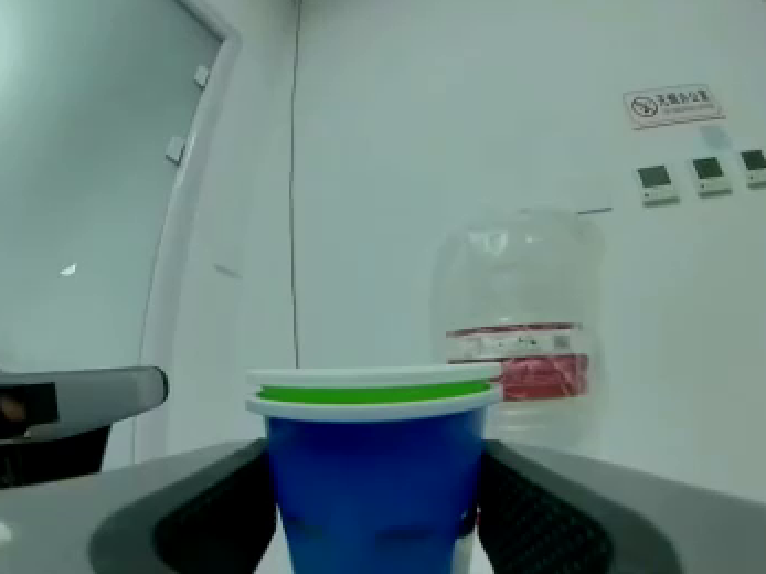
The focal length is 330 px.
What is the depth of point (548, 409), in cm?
39.1
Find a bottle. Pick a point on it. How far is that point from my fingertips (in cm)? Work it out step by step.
Where the fingertips would meet: pixel (354, 432), depth ≈ 10.7 cm
Bottle: pixel (522, 307), depth ≈ 43.5 cm
Ahead = object depth - fingertip depth = 43.5 - 10.7 = 32.8 cm
Right of the fingertips ≈ 21.0 cm
Down from the fingertips ≈ -0.9 cm
Straight-line distance = sqrt(ahead^2 + right^2 + down^2) = sqrt(32.8^2 + 21.0^2 + (-0.9)^2) = 39.0 cm
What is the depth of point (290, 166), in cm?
108.5
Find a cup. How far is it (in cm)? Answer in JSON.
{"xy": [376, 530], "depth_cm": 7.3}
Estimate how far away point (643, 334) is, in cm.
54.8
